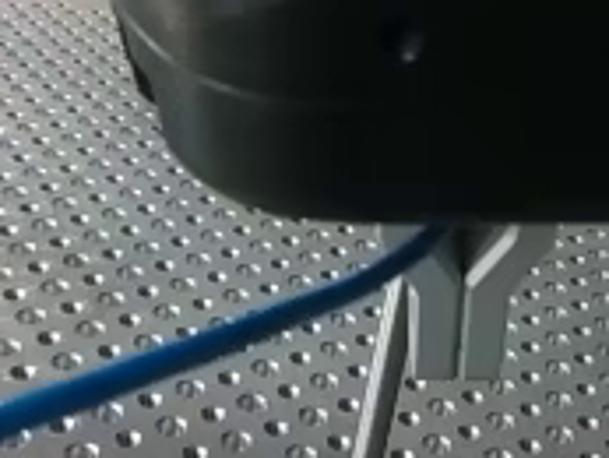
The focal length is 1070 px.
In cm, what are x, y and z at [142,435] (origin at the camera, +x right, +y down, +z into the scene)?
(-4.8, 6.1, 31.7)

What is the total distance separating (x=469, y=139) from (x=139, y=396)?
263 mm

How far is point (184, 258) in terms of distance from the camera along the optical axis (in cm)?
41.1

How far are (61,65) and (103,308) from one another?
0.23 m

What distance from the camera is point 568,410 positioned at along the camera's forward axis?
357 millimetres

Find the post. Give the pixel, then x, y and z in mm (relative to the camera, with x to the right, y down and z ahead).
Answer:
(367, 435), at (15, 50, 255)

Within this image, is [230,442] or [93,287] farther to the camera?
[93,287]

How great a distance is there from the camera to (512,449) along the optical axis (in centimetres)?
33.4

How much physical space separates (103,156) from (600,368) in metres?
0.23

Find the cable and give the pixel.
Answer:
[61, 410]

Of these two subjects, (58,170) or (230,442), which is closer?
(230,442)

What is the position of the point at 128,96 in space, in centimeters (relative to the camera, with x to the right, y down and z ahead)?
(-8.6, -6.5, 54.2)

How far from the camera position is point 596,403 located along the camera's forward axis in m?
0.36

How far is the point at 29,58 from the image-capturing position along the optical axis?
56.7cm

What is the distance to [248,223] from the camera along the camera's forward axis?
17.41 inches

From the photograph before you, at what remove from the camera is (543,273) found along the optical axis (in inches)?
17.48

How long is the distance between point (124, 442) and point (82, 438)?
0.042ft

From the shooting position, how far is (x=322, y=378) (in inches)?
14.05
